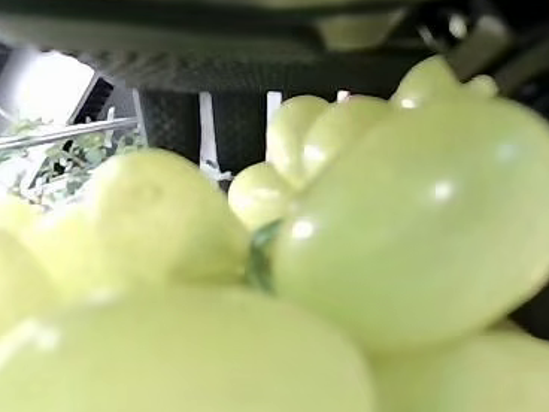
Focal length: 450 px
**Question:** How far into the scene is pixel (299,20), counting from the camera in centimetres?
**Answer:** Approx. 5 cm.

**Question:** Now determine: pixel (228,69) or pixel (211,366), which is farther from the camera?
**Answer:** Pixel (228,69).

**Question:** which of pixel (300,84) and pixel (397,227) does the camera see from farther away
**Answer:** Pixel (300,84).

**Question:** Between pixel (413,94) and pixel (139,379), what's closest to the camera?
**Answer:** Pixel (139,379).

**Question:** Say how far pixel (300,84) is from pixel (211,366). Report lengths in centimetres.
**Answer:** Approx. 5 cm.

